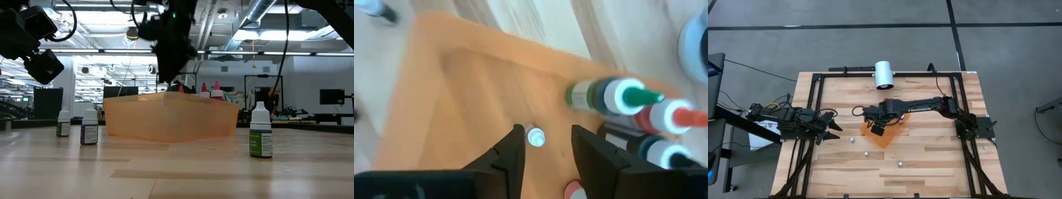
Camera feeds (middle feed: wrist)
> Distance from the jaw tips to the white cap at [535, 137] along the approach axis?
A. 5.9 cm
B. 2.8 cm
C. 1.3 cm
A
